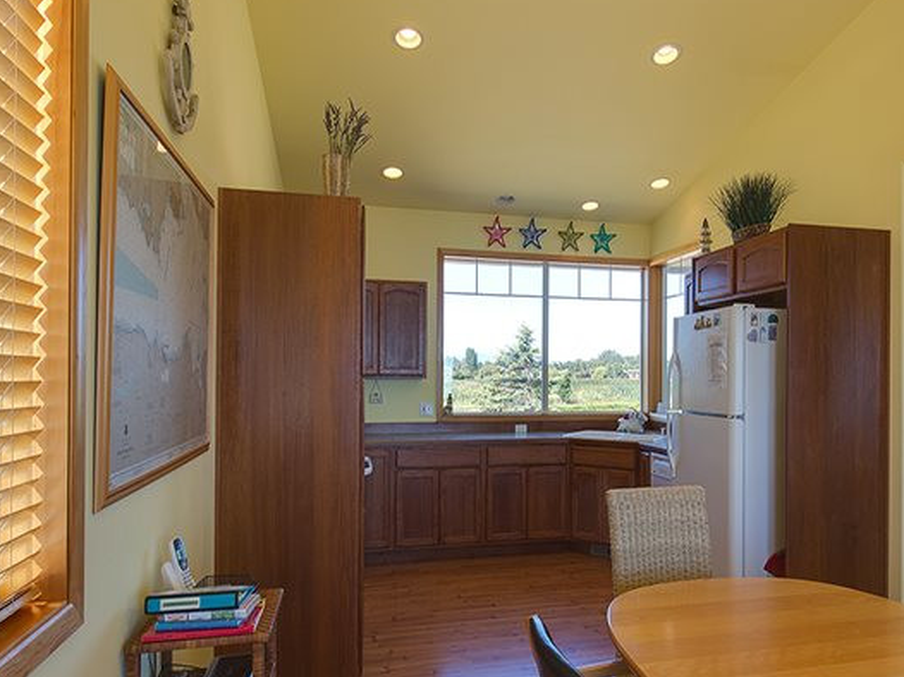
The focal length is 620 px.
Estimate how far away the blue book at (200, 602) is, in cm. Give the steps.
Edges: (144, 602), (254, 594)
Physical span ~ 28.2 cm
Span in pixels = sqrt((254 - 144)**2 + (602 - 594)**2) = 110 px
Depth = focal length * physical span / span in pixels = 620 * 28.2 / 110 = 158.9 cm
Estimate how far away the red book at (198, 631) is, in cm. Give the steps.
Edges: (142, 640), (260, 616)
Physical span ~ 30.1 cm
Span in pixels = sqrt((260 - 142)**2 + (640 - 616)**2) = 120 px
Depth = focal length * physical span / span in pixels = 620 * 30.1 / 120 = 155.5 cm
